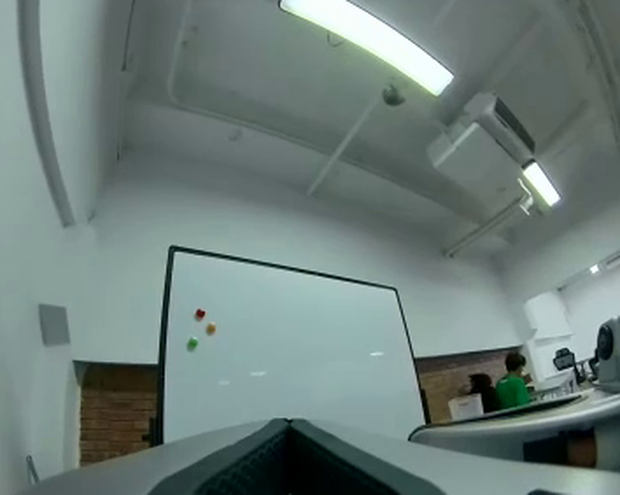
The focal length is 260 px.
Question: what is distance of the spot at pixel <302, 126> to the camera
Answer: Around 88.0 in.

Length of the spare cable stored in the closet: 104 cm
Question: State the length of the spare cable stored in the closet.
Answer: The spare cable is 104 cm long.

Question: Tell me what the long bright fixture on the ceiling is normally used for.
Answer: It is normally used to light up the room.

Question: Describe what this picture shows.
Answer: A low, wide-angle view of a white-walled room shows a board with a few coloured dots on it, lights on the ceiling, and people near a table on the right.

